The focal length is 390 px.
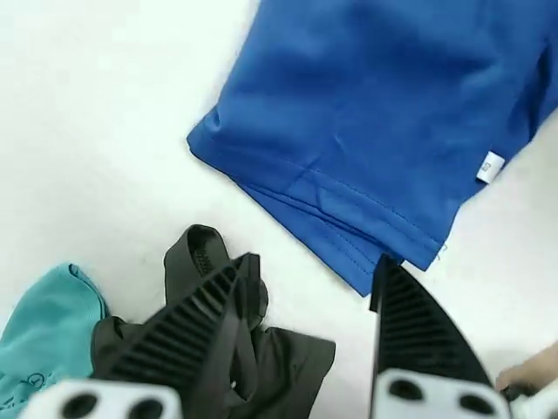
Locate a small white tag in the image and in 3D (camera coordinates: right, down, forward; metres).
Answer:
(493, 165), at (0.114, -0.023, 0.210)

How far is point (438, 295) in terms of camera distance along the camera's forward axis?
24.1cm

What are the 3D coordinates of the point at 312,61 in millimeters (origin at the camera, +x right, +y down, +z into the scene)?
(18, -79, 211)

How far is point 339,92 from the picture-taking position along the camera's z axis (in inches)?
8.50

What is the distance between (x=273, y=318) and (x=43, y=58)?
0.716 feet

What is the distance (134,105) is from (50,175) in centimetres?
8.1

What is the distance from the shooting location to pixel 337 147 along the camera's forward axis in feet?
0.739

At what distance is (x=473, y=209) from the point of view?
0.731 ft

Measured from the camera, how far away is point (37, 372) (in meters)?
0.274

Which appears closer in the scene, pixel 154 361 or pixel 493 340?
pixel 154 361

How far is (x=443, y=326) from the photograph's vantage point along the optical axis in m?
0.092

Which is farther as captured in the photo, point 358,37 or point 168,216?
point 168,216

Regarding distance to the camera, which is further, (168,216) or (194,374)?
(168,216)

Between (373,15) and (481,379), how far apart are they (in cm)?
17.7

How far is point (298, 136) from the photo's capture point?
0.226 meters

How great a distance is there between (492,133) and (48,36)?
258 mm

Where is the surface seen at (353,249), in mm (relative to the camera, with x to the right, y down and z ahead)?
(45, 24, 237)

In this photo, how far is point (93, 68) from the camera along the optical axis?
0.237 metres
